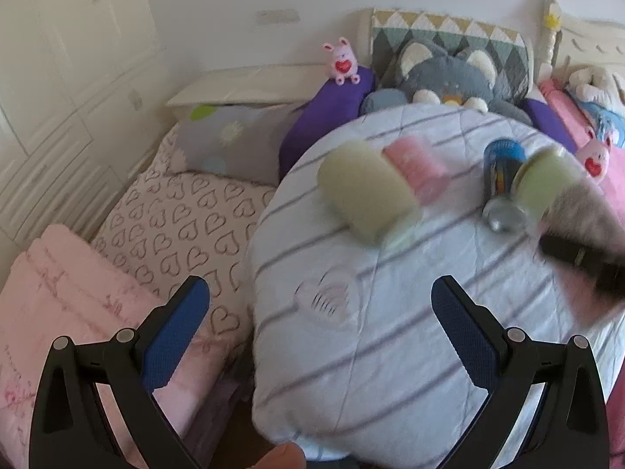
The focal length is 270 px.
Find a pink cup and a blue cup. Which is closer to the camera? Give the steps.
Pink cup: at (416, 166), depth ≈ 28.3 cm
Blue cup: at (503, 184), depth ≈ 24.3 cm
Depths: 24.3 < 28.3
Closer: blue cup
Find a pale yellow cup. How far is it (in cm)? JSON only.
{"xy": [365, 192], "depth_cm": 25.4}
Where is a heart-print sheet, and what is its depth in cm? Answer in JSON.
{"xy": [180, 228], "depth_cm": 90.5}
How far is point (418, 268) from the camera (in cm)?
25.2
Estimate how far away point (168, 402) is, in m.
0.354
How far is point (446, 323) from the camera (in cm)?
9.1
